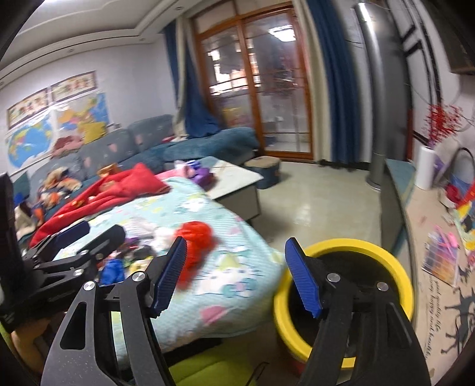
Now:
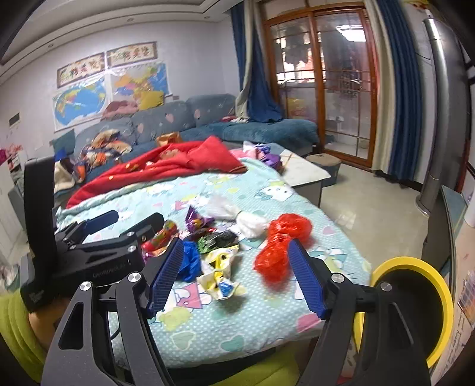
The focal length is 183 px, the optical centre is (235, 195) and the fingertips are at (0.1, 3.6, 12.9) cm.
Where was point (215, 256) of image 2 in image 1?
[134, 267]
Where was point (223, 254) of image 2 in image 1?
[138, 265]
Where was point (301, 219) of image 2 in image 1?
[199, 225]
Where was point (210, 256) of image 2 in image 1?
[131, 268]
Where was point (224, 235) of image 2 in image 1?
[140, 249]
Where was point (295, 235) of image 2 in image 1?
[194, 239]
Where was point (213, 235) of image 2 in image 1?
[133, 250]
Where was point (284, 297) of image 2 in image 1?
[186, 294]
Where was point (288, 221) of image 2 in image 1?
[188, 228]
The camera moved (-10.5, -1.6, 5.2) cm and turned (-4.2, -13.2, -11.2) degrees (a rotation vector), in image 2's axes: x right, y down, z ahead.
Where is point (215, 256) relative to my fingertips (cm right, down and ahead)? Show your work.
Same point in image 1: (134, 267)
Lens distortion: too large to triangulate
Depth by eye ≈ 27.2 cm
Right of the camera ≈ -3.2 cm
Down from the camera ≈ 9.5 cm
From the fingertips = (right, down, depth) - fingertips = (-3.2, 9.5, 27.2) - (0.1, 3.6, 12.9) = (-3.3, 5.9, 14.3) cm
Between the fingers? no
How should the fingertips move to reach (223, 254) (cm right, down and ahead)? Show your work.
Same point in image 1: (138, 265)
Lens distortion: too large to triangulate
Depth by eye ≈ 26.4 cm
Right of the camera ≈ -1.9 cm
Down from the camera ≈ 8.9 cm
From the fingertips = (right, down, depth) - fingertips = (-1.9, 8.9, 26.4) - (0.1, 3.6, 12.9) = (-2.0, 5.3, 13.5) cm
Between the fingers? no
